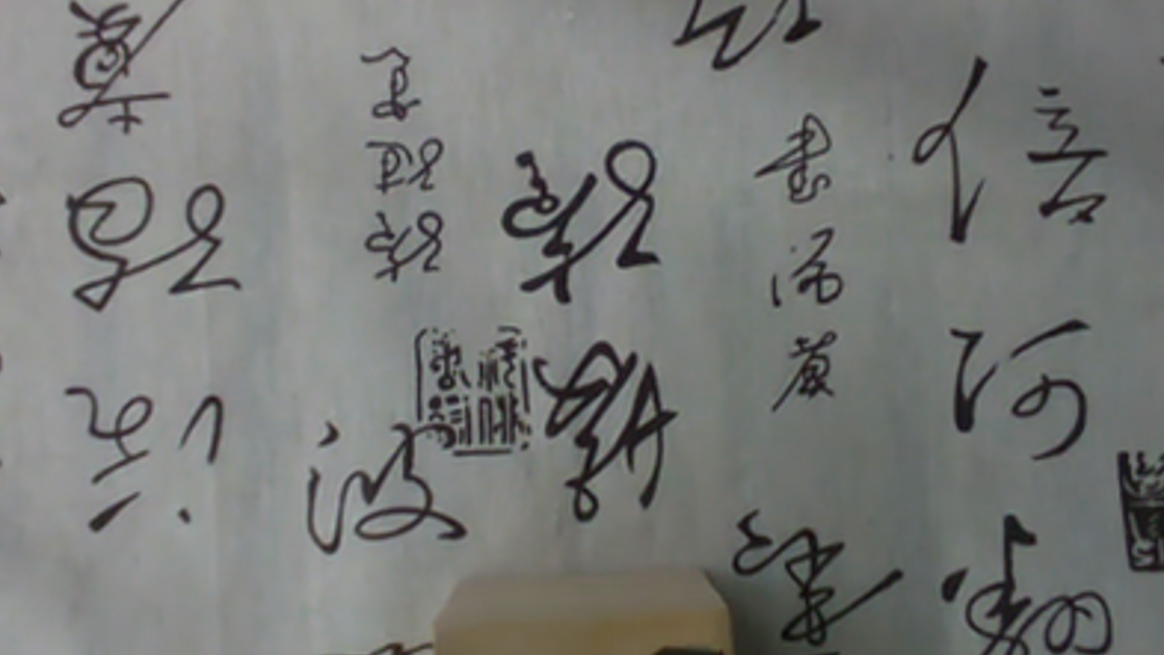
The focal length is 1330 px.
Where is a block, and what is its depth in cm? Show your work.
Pixel: (540, 635)
Edge pixels: (435, 650), (728, 641)
Size in the image = √((728 − 435)² + (650 − 641)²) = 293 px
Physical size ≈ 5.9 cm
Depth = focal length × physical size ÷ size in the image = 1330 × 5.9 ÷ 293 = 26.8 cm
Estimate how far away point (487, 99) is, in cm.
33.5
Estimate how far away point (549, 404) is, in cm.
33.1
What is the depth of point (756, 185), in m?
0.332
